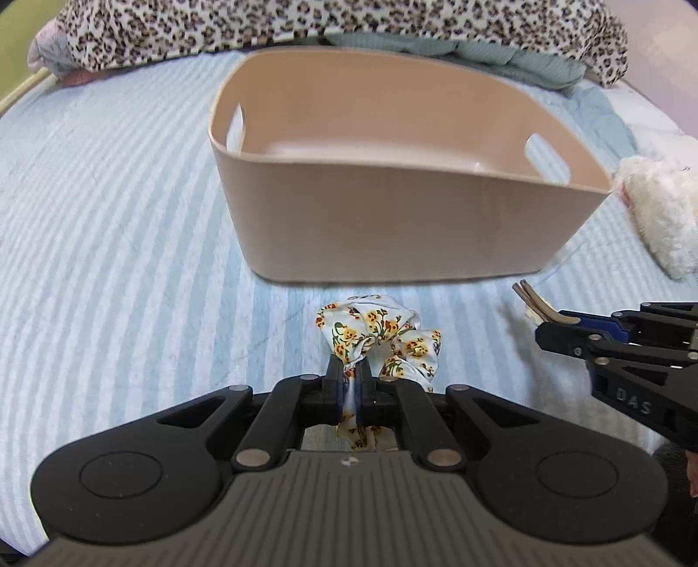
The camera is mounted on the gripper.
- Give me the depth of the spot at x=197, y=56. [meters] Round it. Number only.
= 0.49
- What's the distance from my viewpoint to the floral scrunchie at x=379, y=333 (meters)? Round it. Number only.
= 0.15
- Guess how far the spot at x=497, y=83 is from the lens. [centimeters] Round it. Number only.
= 28
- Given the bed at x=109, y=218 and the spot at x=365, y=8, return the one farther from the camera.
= spot at x=365, y=8
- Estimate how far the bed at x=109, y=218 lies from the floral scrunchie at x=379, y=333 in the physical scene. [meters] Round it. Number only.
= 0.28
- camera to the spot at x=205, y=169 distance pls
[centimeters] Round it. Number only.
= 30
